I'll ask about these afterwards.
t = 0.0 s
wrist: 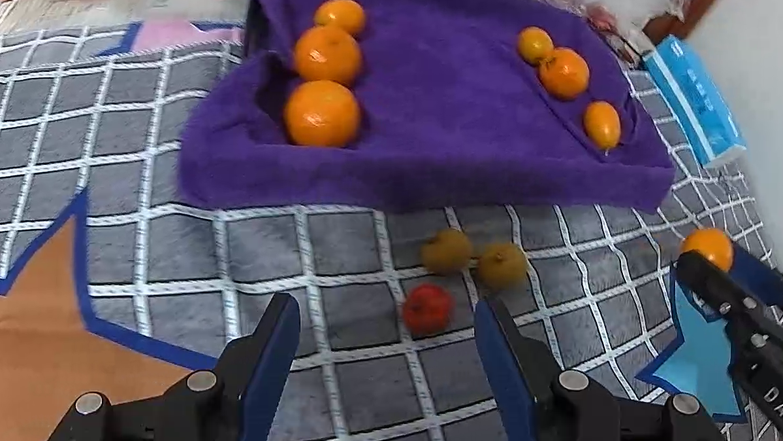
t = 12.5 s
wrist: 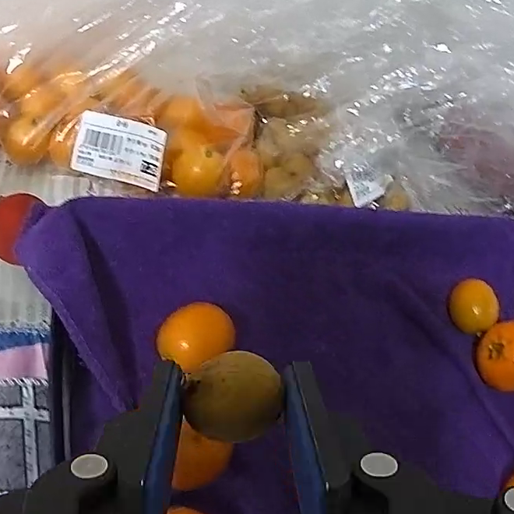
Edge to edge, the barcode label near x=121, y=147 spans 3.7cm.
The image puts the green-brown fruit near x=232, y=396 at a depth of 10.9cm.
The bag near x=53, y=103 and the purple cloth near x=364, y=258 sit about 21.1cm from each other.
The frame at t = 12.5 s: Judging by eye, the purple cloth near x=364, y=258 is 28.4cm from the camera.
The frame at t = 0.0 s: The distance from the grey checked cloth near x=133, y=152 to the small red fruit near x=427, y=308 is 17.4cm.
